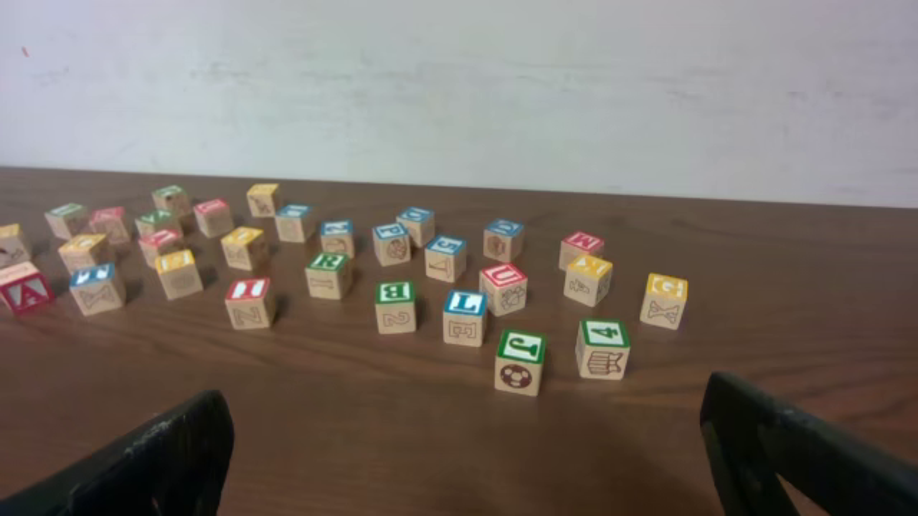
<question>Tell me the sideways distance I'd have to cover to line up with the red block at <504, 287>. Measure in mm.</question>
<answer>Right 39 mm</answer>
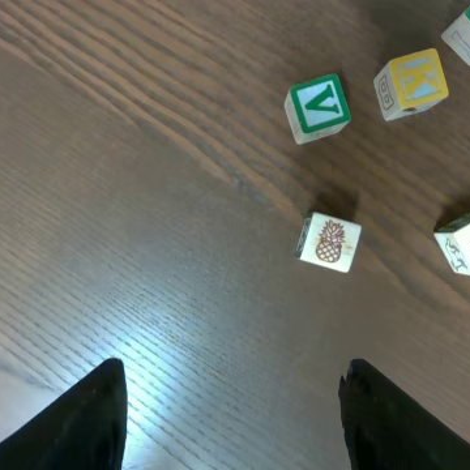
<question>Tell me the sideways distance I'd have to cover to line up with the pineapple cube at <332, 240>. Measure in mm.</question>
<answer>Right 61 mm</answer>
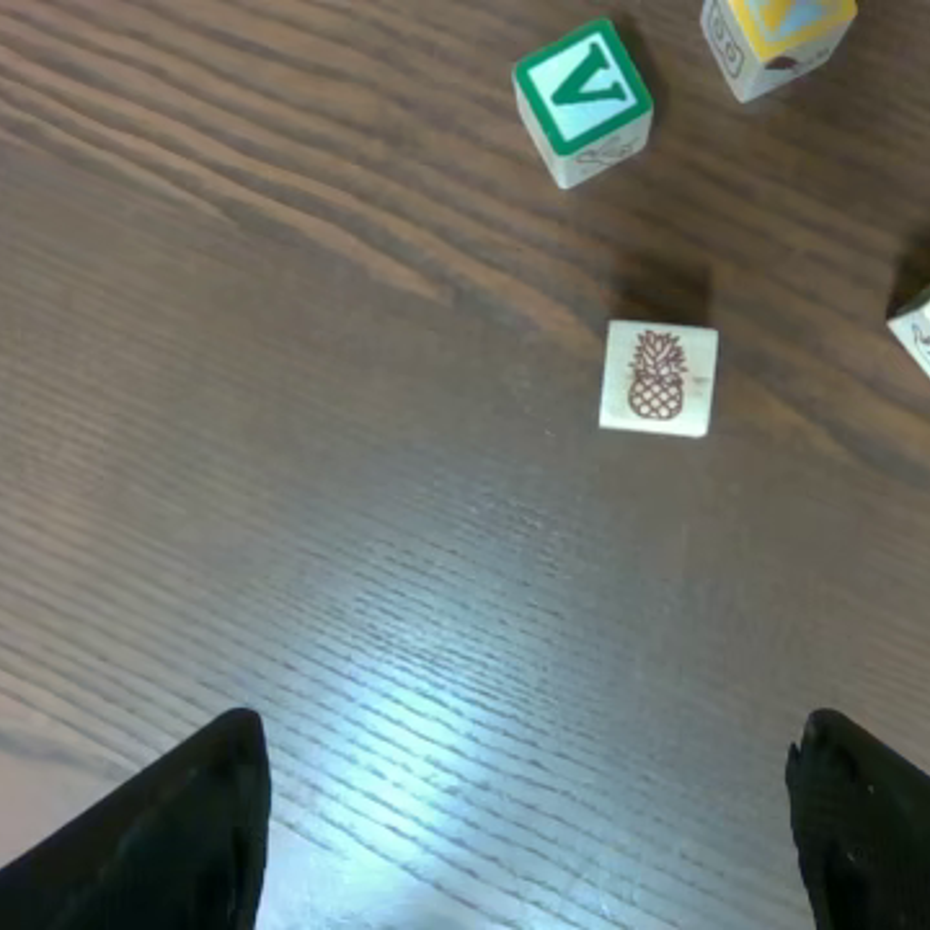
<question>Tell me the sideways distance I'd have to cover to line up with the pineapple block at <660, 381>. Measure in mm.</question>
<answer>Right 38 mm</answer>
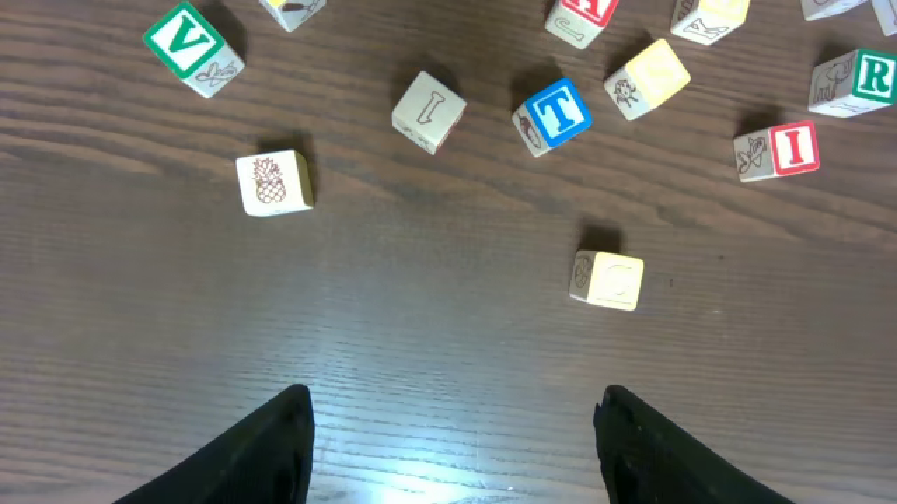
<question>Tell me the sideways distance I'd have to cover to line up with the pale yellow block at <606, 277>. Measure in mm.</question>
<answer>Right 88 mm</answer>
